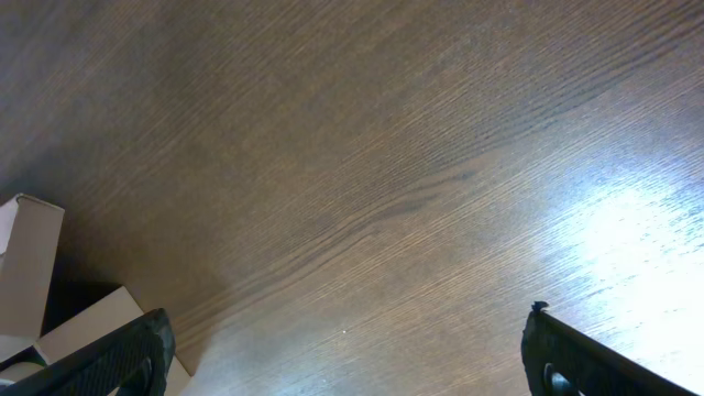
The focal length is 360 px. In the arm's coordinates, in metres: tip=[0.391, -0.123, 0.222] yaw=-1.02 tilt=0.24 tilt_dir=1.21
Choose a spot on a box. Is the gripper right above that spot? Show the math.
Box: at (30, 218)
Going straight down, the gripper lands at: (388, 175)
Gap right in the picture ≈ -0.343 m
Gap up in the picture ≈ -0.049 m
Picture right, in the arm's axes = (cos(yaw), sin(yaw)) = (cos(-1.02), sin(-1.02)) = (0.523, -0.852)
Picture up, in the arm's axes = (-sin(yaw), cos(yaw)) = (0.852, 0.523)
Move = gap right * picture right + gap up * picture up = -0.343 * (0.523, -0.852) + (-0.049) * (0.852, 0.523) = (-0.221, 0.267) m
Goal = tip + move = (0.391, -0.123) + (-0.221, 0.267) = (0.170, 0.144) m
Distance to move = sqrt((-0.221)^2 + 0.267^2) = 0.347 m
Lined up (within 0.02 m)? 0.347 >= 0.02, so no
